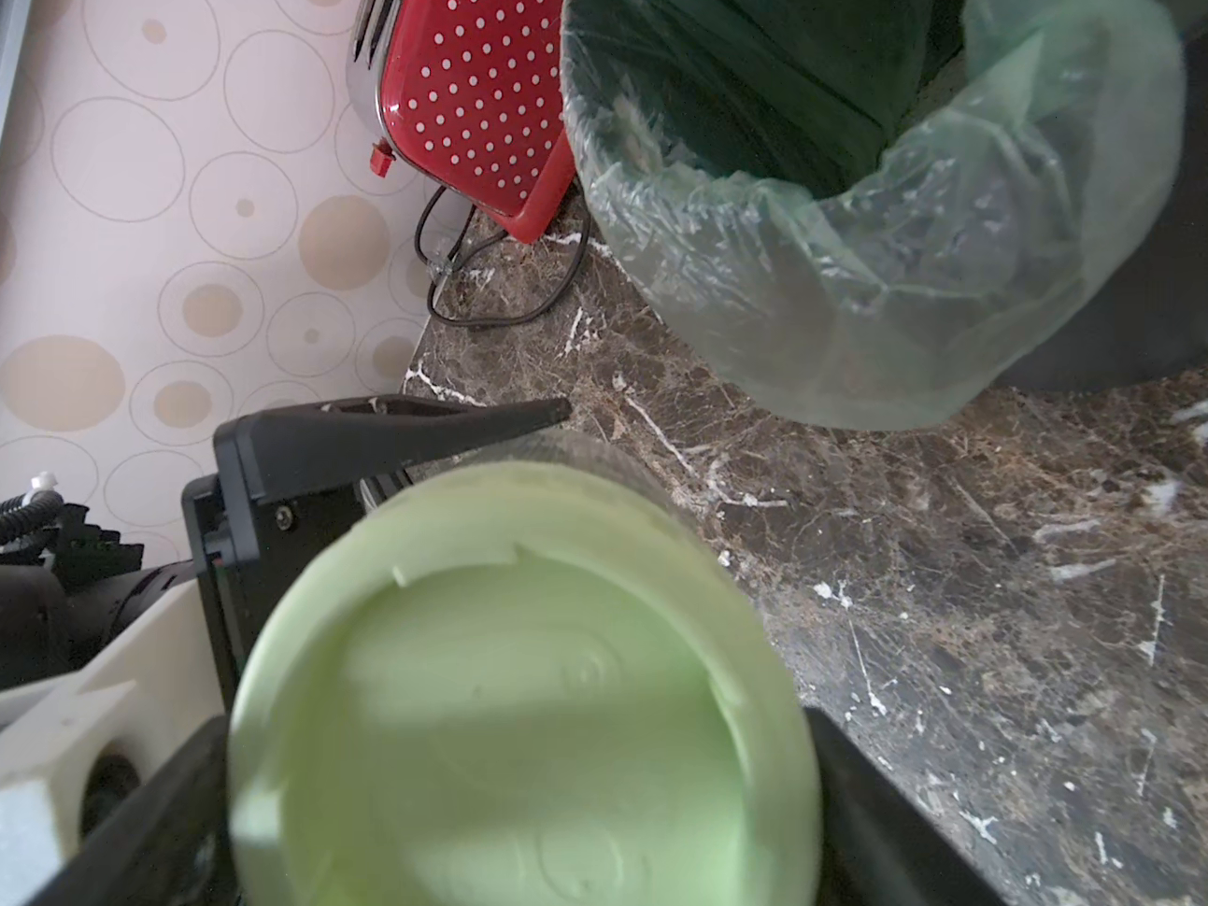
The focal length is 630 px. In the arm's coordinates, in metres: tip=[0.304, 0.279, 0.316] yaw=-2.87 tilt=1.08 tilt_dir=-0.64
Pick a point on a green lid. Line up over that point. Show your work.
Green lid: pixel (526, 760)
Spot straight below the gripper: (517, 747)
Offset right in the image ~ 0.014 m
Offset up in the image ~ 0.001 m
Image right, in the arm's axes = (cos(yaw), sin(yaw)) = (cos(-2.87), sin(-2.87)) = (-0.963, -0.268)
Image up, in the arm's axes = (-sin(yaw), cos(yaw)) = (0.268, -0.963)
Move = offset right * image right + offset up * image up = 0.014 * (-0.963, -0.268) + 0.001 * (0.268, -0.963) = (-0.013, -0.005) m
Goal = tip + move = (0.304, 0.279) + (-0.013, -0.005) = (0.291, 0.274) m
Distance to move = sqrt((-0.013)**2 + (-0.005)**2) = 0.014 m
Lined up to begin with (within 0.02 m)? 0.014 < 0.02, so yes
